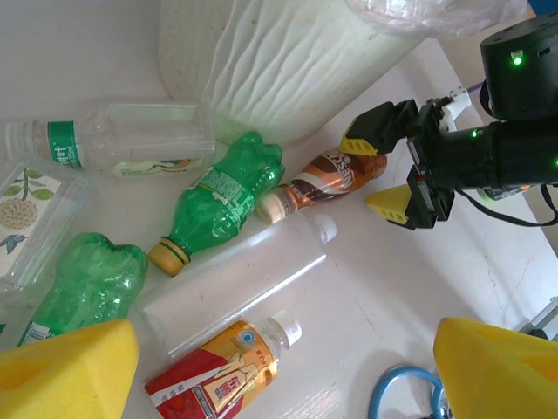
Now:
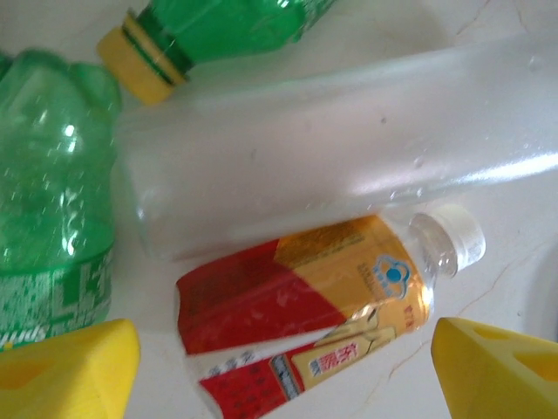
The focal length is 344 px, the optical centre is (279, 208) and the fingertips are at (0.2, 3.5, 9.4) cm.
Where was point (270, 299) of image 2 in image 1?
[192, 358]
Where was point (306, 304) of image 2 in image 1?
[209, 357]
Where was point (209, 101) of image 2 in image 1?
[191, 270]
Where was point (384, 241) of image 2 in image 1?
[242, 325]
